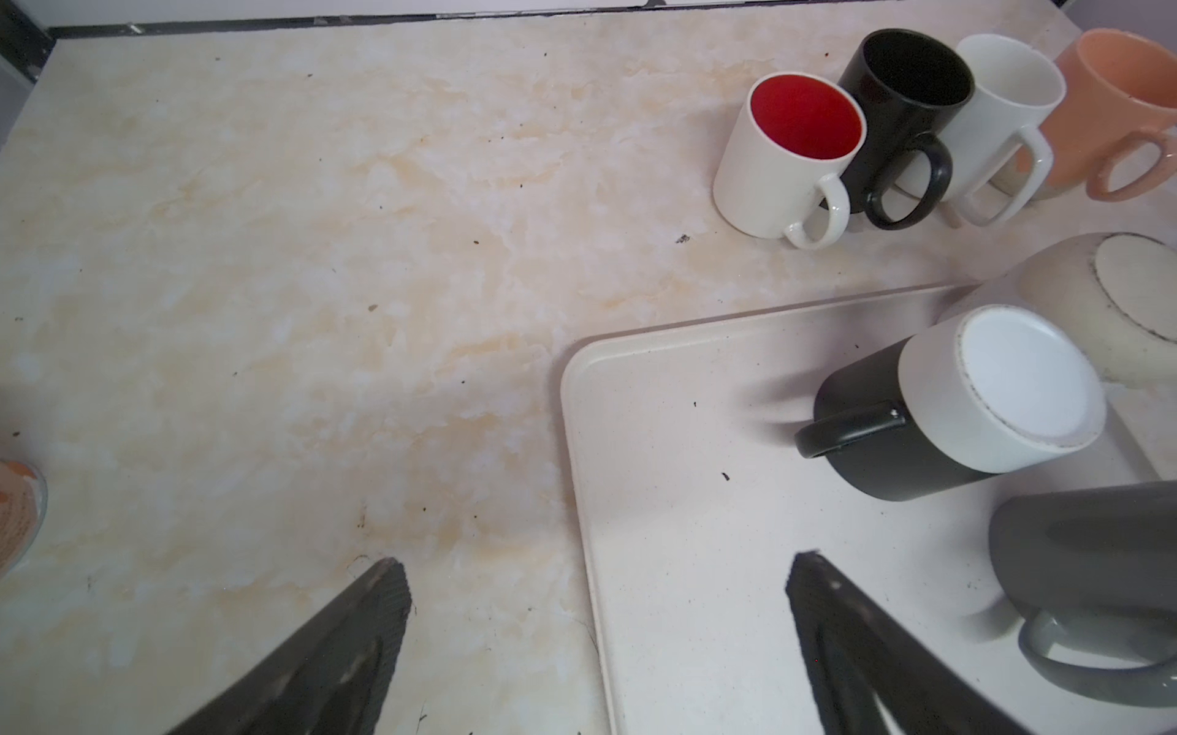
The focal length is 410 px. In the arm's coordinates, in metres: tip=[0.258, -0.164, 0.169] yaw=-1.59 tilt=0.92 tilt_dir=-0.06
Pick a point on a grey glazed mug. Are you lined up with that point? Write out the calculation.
Grey glazed mug: at (1081, 547)
Spot straight below the gripper: (578, 574)
Gap right in the image: about 0.261 m
Gap up in the image: about 0.009 m
Image right, in the arm's axes = (cos(yaw), sin(yaw)) = (cos(-1.59), sin(-1.59)) = (-0.019, -1.000)
Image up, in the arm's axes = (-sin(yaw), cos(yaw)) = (1.000, -0.019)
Move = gap right * image right + gap up * image up = 0.261 * (-0.019, -1.000) + 0.009 * (1.000, -0.019) = (0.004, -0.261) m
New position = tip + move = (0.258, -0.164) + (0.004, -0.261) = (0.262, -0.425) m
Distance to move = sqrt(0.004^2 + (-0.261)^2) = 0.261 m
Lined up (within 0.02 m)? 0.261 >= 0.02, so no
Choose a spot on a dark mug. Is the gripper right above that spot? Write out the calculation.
Dark mug: at (905, 78)
Spot straight below the gripper: (578, 574)
Gap right in the image: about 0.252 m
Gap up in the image: about 0.322 m
Image right, in the arm's axes = (cos(yaw), sin(yaw)) = (cos(-1.59), sin(-1.59)) = (-0.019, -1.000)
Image up, in the arm's axes = (-sin(yaw), cos(yaw)) = (1.000, -0.019)
Move = gap right * image right + gap up * image up = 0.252 * (-0.019, -1.000) + 0.322 * (1.000, -0.019) = (0.317, -0.258) m
New position = tip + move = (0.258, -0.164) + (0.317, -0.258) = (0.575, -0.422) m
Distance to move = sqrt(0.317^2 + (-0.258)^2) = 0.409 m
Lined up (within 0.02 m)? 0.409 >= 0.02, so no
